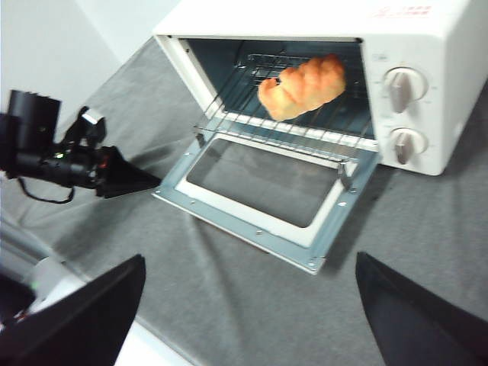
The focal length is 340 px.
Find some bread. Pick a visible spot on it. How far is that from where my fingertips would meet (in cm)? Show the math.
Where the fingertips would meet: at (252, 264), depth ≈ 12.3 cm
Bread: at (307, 87), depth ≈ 40.5 cm
Forward = object depth - fingertip depth = 40.5 - 12.3 = 28.2 cm
Right of the fingertips ≈ 6.7 cm
Down from the fingertips ≈ -14.1 cm
Straight-line distance = sqrt(forward^2 + right^2 + down^2) = sqrt(28.2^2 + 6.7^2 + (-14.1)^2) = 32.2 cm
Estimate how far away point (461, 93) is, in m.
0.324
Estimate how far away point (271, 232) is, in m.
0.432
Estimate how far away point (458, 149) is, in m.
0.415
